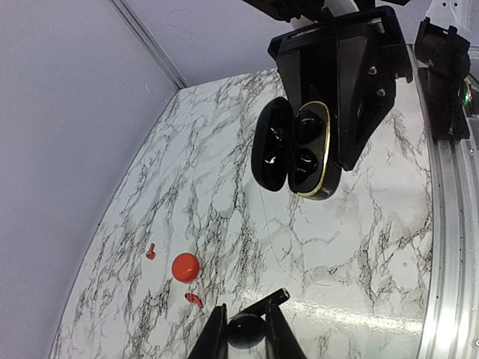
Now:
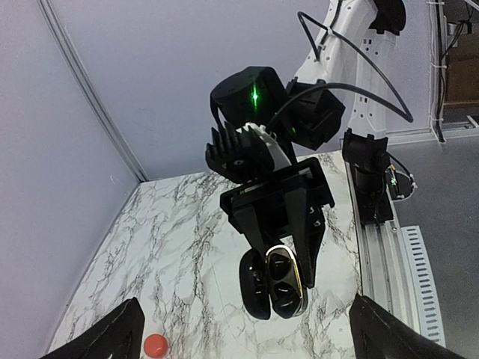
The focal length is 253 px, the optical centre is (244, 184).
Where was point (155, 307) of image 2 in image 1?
[188, 221]
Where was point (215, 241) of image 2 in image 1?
hidden
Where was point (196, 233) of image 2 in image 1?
[239, 137]
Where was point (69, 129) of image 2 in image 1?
[96, 39]
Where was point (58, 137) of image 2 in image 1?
[84, 48]
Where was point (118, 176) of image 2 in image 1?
[154, 84]
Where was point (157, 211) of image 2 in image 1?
[196, 116]
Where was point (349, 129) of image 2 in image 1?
[427, 18]
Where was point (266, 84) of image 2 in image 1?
moved
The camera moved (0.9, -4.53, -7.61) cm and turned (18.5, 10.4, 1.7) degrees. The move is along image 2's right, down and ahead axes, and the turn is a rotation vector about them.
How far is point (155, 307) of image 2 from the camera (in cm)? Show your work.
In image 1: (188, 221)
Lens distortion: too large to triangulate
Depth ~ 46.0 cm
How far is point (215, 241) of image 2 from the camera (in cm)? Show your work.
In image 1: hidden, so can't triangulate
Depth ~ 55.2 cm
